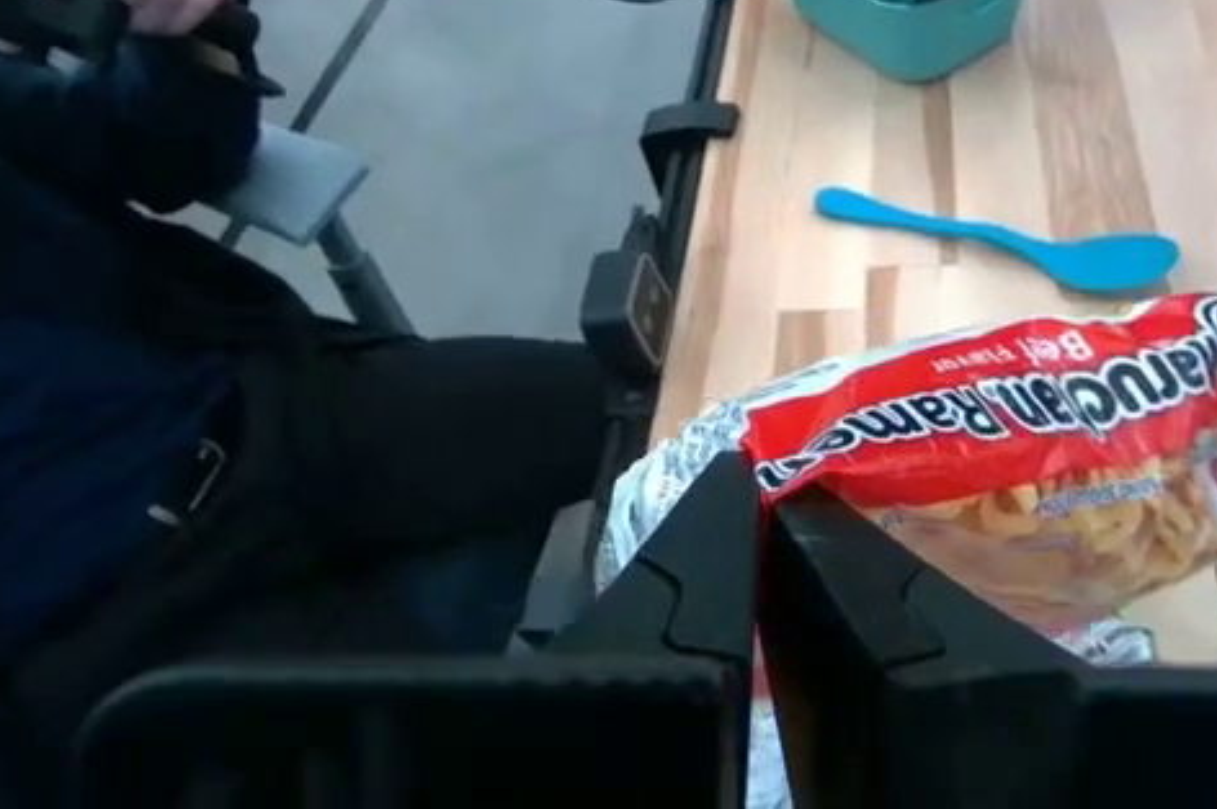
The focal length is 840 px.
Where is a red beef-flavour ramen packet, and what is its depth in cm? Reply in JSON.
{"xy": [1058, 449], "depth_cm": 11.3}
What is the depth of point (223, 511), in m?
0.635
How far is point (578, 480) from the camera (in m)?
0.764
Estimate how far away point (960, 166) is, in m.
0.452
